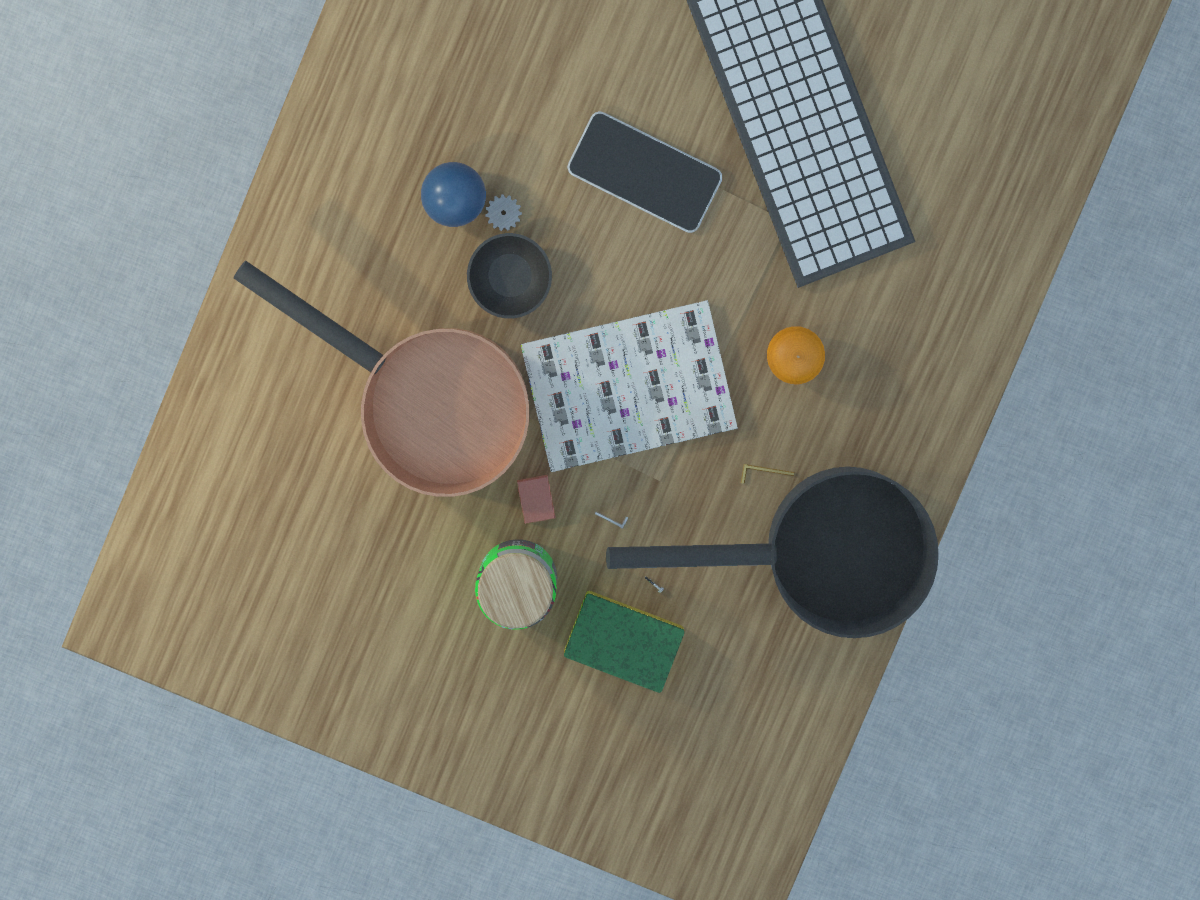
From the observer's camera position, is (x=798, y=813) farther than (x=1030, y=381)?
No

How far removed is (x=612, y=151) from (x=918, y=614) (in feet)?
3.446

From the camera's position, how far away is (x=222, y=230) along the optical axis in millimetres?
4015

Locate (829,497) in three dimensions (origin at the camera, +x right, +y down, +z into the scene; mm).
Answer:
(239, 49, 3265)

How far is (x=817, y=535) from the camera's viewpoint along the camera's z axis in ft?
10.723

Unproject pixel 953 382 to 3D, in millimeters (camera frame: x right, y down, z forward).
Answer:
(367, -70, 3261)

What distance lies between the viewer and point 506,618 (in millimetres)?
3156

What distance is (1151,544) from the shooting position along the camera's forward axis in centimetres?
404.8

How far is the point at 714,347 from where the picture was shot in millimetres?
3244

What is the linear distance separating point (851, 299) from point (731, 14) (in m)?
0.319

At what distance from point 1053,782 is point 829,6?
127.0 cm

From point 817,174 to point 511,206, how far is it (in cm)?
31.7

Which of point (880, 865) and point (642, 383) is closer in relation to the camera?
point (642, 383)

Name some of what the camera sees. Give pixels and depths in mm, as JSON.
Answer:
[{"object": "block", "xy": [536, 499], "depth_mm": 3247}, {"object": "ball", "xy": [453, 194], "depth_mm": 3179}]

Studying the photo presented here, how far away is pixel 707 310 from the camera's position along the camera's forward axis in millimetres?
3241

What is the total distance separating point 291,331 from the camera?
3255mm

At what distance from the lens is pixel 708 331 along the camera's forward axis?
3.243m
